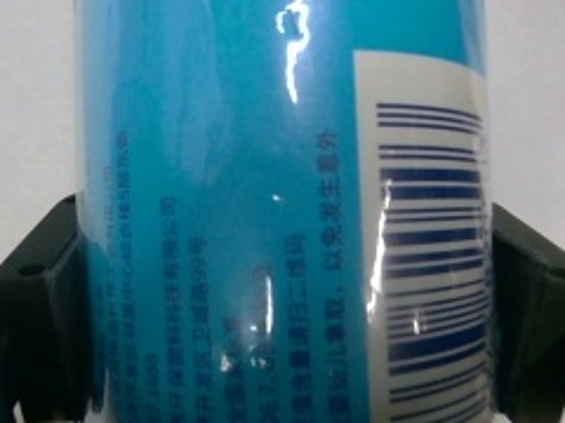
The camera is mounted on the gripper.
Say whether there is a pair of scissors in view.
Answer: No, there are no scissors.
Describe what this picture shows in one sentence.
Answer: A close-up of a shiny blue cylindrical container with printed Chinese text and a barcode, between black gripper jaws against a pale background.
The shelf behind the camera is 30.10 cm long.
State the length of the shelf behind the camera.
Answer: The shelf is 30.10 cm long.
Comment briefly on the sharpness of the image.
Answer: Somewhat blurry and grainy.
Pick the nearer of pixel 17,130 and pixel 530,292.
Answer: Pretty sure it's pixel 530,292.
